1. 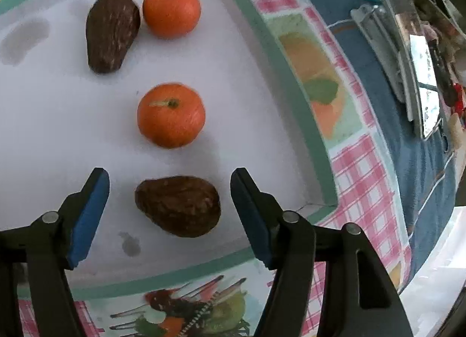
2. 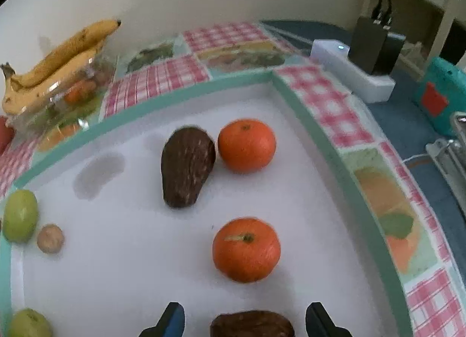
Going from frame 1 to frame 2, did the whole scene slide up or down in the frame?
Down.

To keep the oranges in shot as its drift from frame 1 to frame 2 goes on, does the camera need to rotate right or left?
Right.

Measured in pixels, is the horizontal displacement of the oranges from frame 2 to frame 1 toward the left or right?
Left.

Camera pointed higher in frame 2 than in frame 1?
Yes.

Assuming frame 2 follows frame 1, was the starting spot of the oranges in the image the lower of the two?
No.

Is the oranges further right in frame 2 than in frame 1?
Yes.

